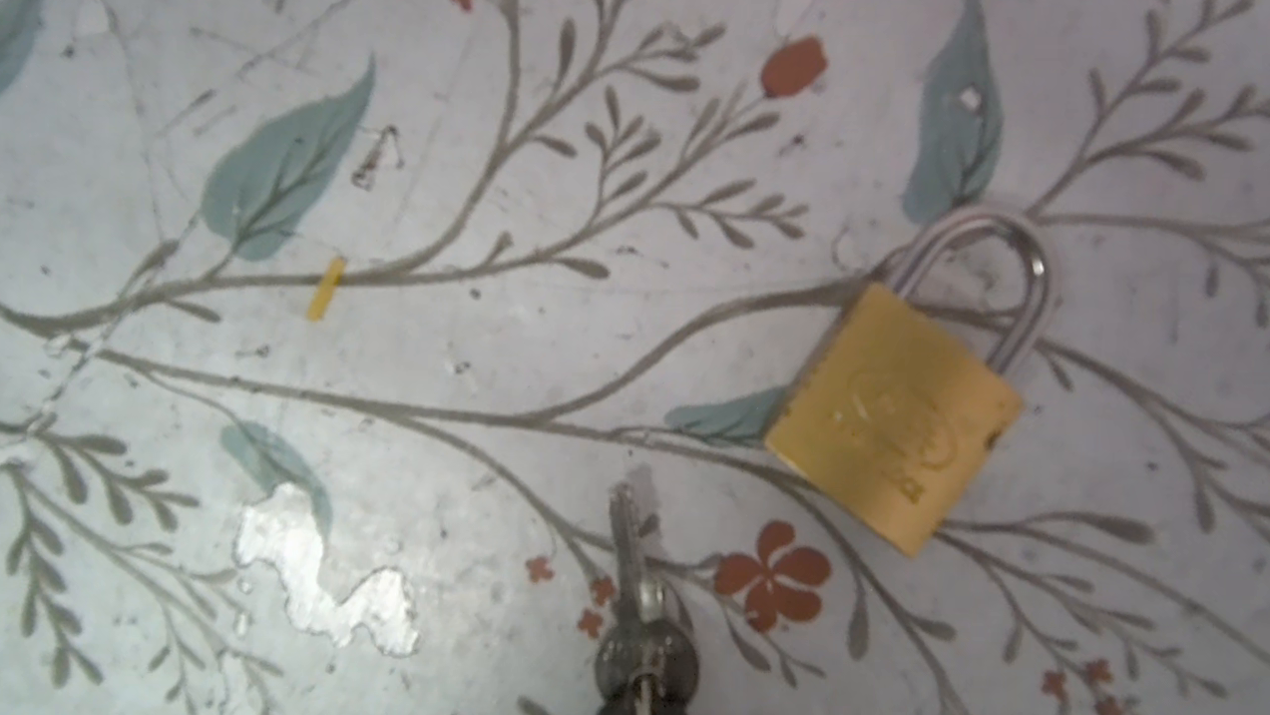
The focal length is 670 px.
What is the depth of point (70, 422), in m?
0.10
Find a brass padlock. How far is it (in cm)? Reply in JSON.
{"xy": [897, 415], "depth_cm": 8.3}
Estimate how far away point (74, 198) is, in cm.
9.6
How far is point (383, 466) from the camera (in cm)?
9.7
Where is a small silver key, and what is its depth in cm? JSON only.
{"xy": [625, 553], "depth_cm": 9.7}
